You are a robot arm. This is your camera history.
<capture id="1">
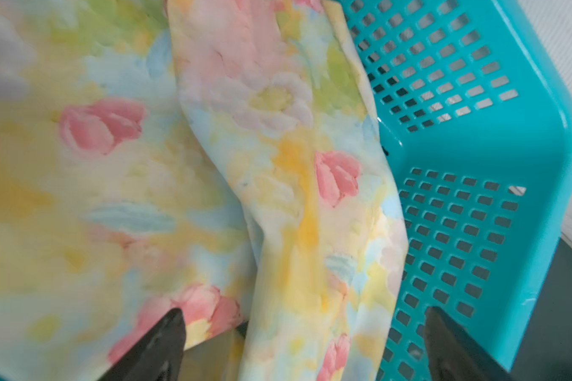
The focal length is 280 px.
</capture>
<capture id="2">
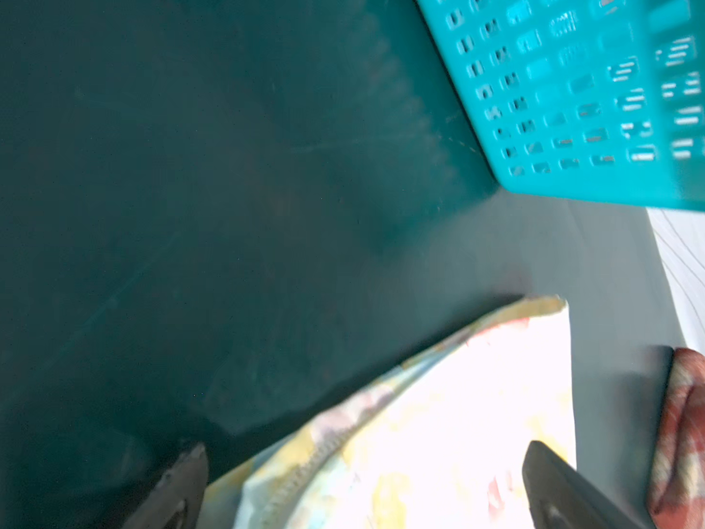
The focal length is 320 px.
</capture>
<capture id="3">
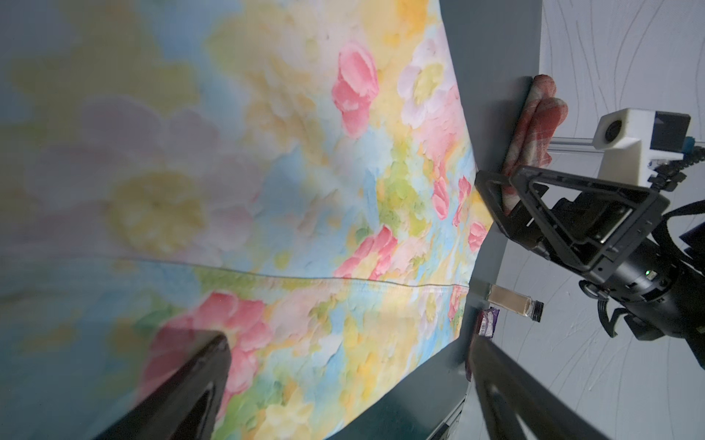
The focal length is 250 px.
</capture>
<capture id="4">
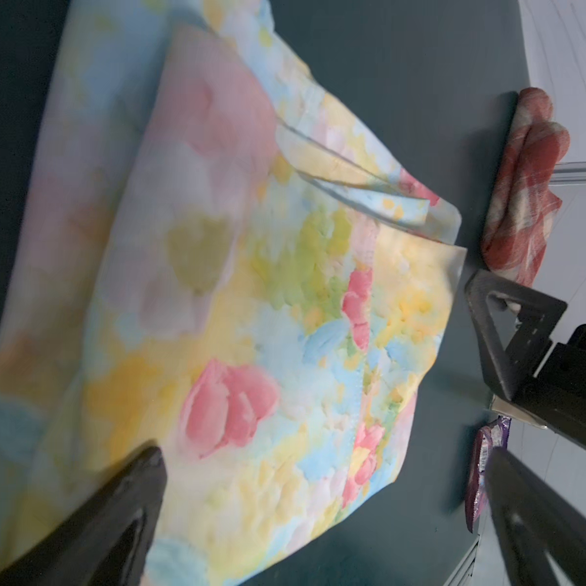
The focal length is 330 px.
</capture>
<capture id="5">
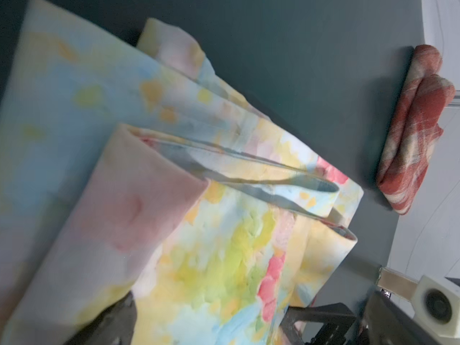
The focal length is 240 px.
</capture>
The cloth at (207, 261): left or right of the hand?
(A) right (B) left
B

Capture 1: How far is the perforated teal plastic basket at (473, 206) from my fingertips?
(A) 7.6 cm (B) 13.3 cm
B

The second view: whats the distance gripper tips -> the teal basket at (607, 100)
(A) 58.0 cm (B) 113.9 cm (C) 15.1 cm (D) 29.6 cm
C

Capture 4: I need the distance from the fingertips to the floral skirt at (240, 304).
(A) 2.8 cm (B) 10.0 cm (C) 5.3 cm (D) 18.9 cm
C

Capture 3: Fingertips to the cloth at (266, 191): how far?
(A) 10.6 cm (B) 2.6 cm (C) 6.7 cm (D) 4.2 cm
C

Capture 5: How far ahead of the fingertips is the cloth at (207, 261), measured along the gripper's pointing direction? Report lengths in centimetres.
2.0 cm.

